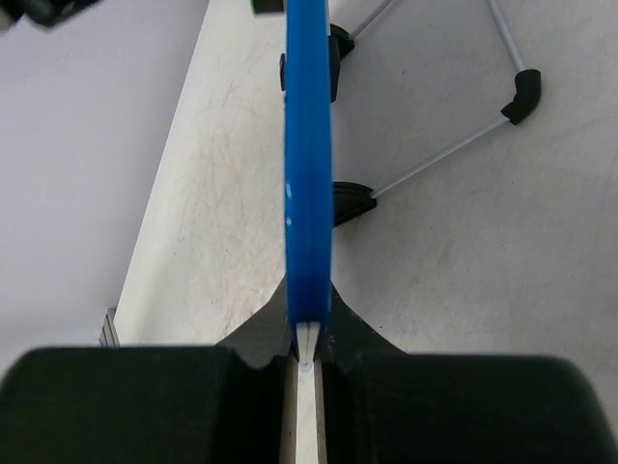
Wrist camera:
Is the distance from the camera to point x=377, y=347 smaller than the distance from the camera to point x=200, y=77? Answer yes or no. Yes
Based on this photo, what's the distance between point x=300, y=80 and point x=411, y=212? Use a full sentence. Point x=300, y=80 and point x=411, y=212 are 17.0 centimetres apart.
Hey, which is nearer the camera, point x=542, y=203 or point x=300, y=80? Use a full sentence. Out of point x=542, y=203 and point x=300, y=80, closest to the camera is point x=300, y=80.
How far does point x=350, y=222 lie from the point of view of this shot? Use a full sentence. Along the camera's viewing axis, point x=350, y=222 is 26.8 centimetres out.
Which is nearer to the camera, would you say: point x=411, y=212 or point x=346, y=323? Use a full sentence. Comparing how far point x=411, y=212 and point x=346, y=323 are from the camera, the nearer is point x=346, y=323.
